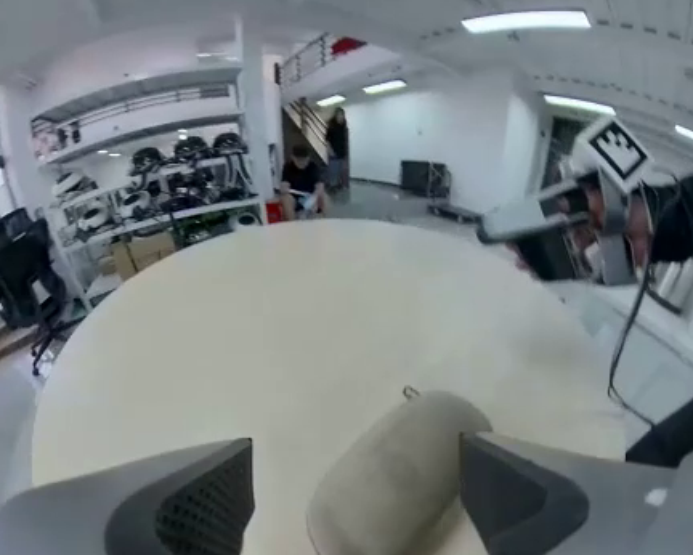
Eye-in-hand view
### What is the depth value of the point at (194,397)? Report lengths in centimeters. A rough figure will do.
I'd estimate 22 cm.

### Between the point at (185,201) and the point at (533,318), which is further from where the shot was taken?
The point at (185,201) is further away.

### Check: the point at (398,153) nearer than 400 cm to camera?
no

